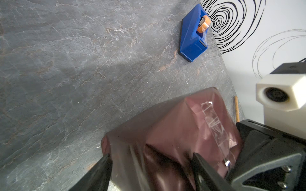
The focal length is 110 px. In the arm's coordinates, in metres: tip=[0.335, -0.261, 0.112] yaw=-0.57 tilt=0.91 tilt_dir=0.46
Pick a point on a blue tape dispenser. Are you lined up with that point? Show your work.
Blue tape dispenser: pixel (192, 36)
Going straight down, the gripper lands at: (152, 157)
Gap right in the image ~ 0.180 m
Gap up in the image ~ 0.263 m
Image right, in the arm's axes = (cos(yaw), sin(yaw)) = (cos(-0.57), sin(-0.57)) = (0.842, -0.540)
Image up, in the arm's axes = (-sin(yaw), cos(yaw)) = (0.540, 0.842)
Move = gap right * image right + gap up * image up = 0.180 * (0.842, -0.540) + 0.263 * (0.540, 0.842) = (0.294, 0.124) m
New position = tip + move = (0.335, -0.261) + (0.294, 0.124) = (0.629, -0.137) m
Distance to move = sqrt(0.294**2 + 0.124**2) = 0.319 m
Lined up (within 0.02 m)? 0.319 >= 0.02, so no
